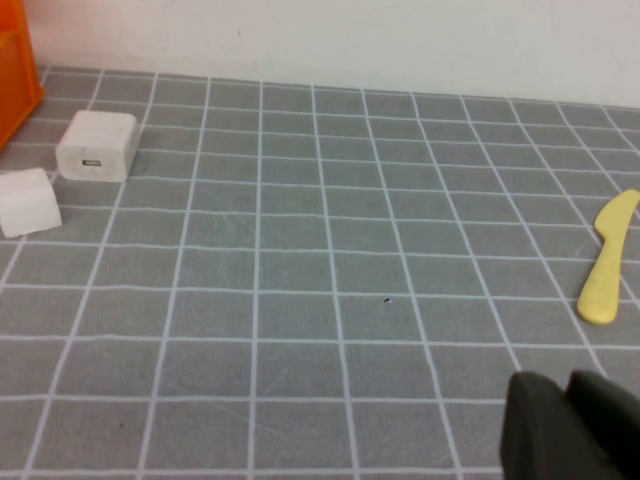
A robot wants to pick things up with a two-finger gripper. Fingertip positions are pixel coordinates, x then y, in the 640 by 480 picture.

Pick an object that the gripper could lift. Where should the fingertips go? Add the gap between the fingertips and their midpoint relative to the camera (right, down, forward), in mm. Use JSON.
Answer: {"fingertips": [[45, 147], [156, 166]], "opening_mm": 84, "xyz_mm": [-162, -72, 456]}

